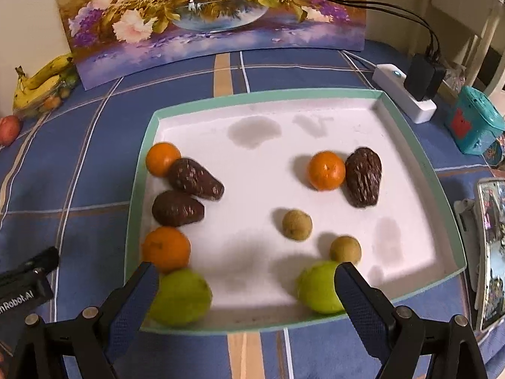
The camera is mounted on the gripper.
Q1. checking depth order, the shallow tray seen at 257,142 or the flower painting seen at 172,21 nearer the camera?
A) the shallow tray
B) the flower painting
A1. A) the shallow tray

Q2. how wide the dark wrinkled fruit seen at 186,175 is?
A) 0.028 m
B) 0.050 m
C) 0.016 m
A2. A) 0.028 m

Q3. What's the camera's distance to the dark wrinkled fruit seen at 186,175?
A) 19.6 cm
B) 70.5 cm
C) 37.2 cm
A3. A) 19.6 cm

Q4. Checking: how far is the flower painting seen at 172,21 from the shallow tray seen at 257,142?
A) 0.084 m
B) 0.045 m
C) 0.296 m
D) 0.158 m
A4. C) 0.296 m

